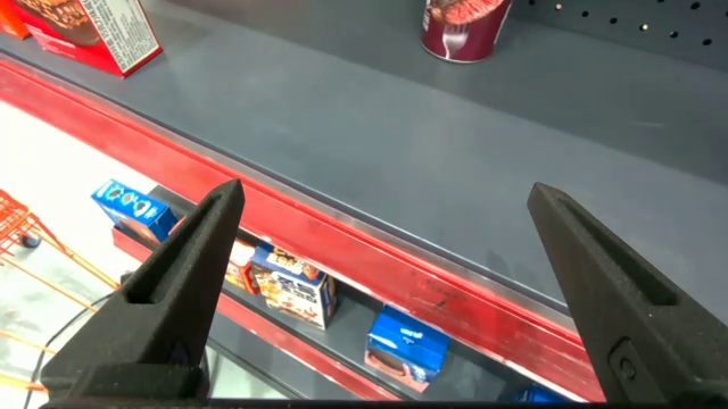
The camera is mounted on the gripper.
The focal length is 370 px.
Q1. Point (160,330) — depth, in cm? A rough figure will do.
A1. Roughly 7 centimetres from the viewpoint.

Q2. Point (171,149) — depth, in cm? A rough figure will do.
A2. Roughly 30 centimetres from the viewpoint.

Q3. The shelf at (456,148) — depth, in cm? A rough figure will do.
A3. Roughly 30 centimetres from the viewpoint.

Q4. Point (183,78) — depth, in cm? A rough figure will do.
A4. Roughly 33 centimetres from the viewpoint.

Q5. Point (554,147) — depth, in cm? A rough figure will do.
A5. Roughly 31 centimetres from the viewpoint.

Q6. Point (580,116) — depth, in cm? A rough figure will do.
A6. Roughly 33 centimetres from the viewpoint.

